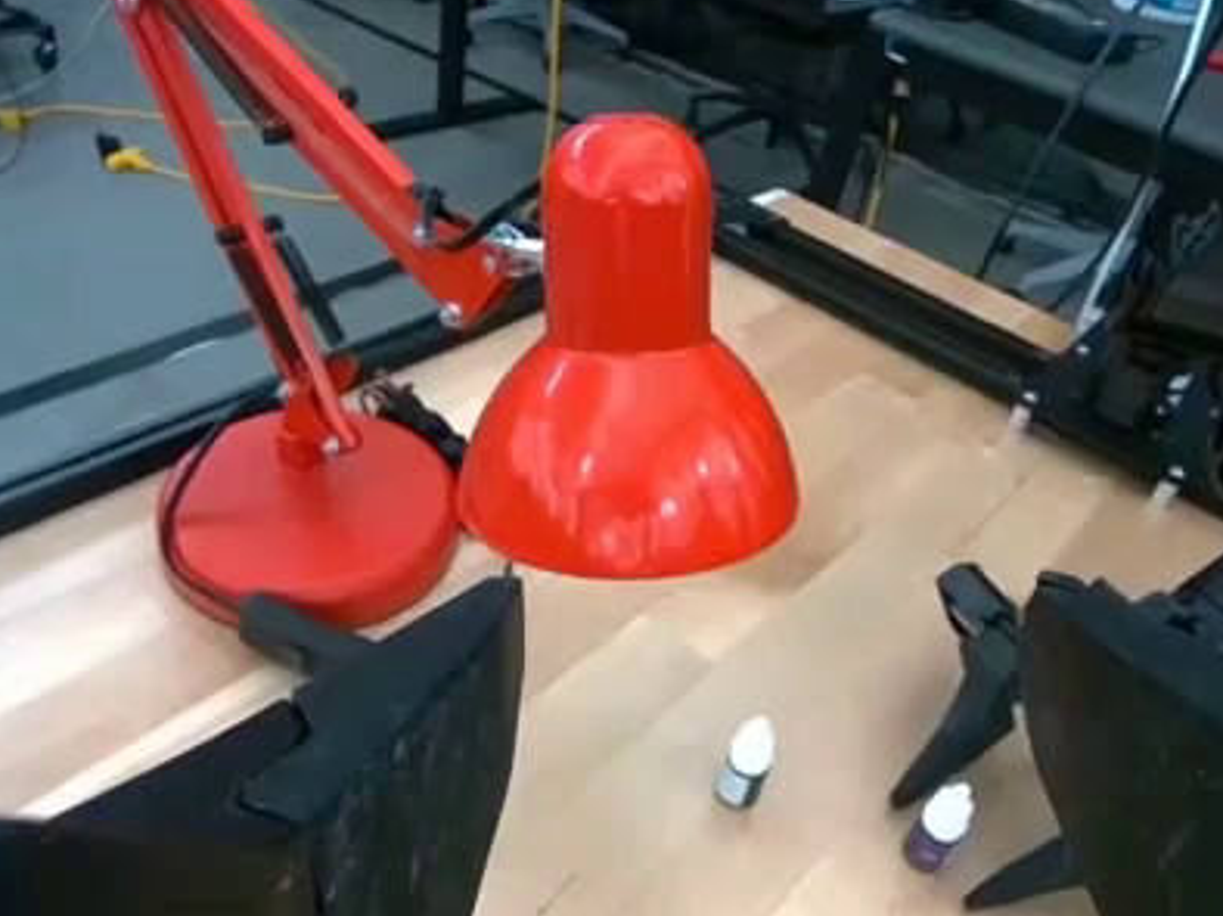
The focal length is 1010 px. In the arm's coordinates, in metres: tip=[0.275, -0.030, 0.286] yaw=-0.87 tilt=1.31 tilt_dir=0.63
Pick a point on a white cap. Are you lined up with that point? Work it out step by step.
White cap: at (951, 808)
Where the gripper would land if lowered vertically: below the image
Error right in the image ~ 0.178 m
Error up in the image ~ 0.173 m
Image right, in the arm's axes = (cos(yaw), sin(yaw)) = (cos(-0.87), sin(-0.87)) = (0.645, -0.764)
Image up, in the arm's axes = (-sin(yaw), cos(yaw)) = (0.764, 0.645)
Move = error right * image right + error up * image up = 0.178 * (0.645, -0.764) + 0.173 * (0.764, 0.645) = (0.247, -0.024) m
New position = tip + move = (0.275, -0.030) + (0.247, -0.024) = (0.522, -0.054) m
Length of the move = sqrt(0.247**2 + (-0.024)**2) = 0.248 m
Lined up (within 0.02 m)? 0.248 >= 0.02, so no
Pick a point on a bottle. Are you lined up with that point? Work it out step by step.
Bottle: at (749, 756)
Where the gripper would land if lowered vertically: below the image
Error right in the image ~ 0.095 m
Error up in the image ~ 0.190 m
Image right, in the arm's axes = (cos(yaw), sin(yaw)) = (cos(-0.87), sin(-0.87)) = (0.645, -0.764)
Image up, in the arm's axes = (-sin(yaw), cos(yaw)) = (0.764, 0.645)
Move = error right * image right + error up * image up = 0.095 * (0.645, -0.764) + 0.190 * (0.764, 0.645) = (0.206, 0.050) m
New position = tip + move = (0.275, -0.030) + (0.206, 0.050) = (0.481, 0.020) m
Length of the move = sqrt(0.206**2 + 0.050**2) = 0.212 m
Lined up (within 0.02 m)? 0.212 >= 0.02, so no
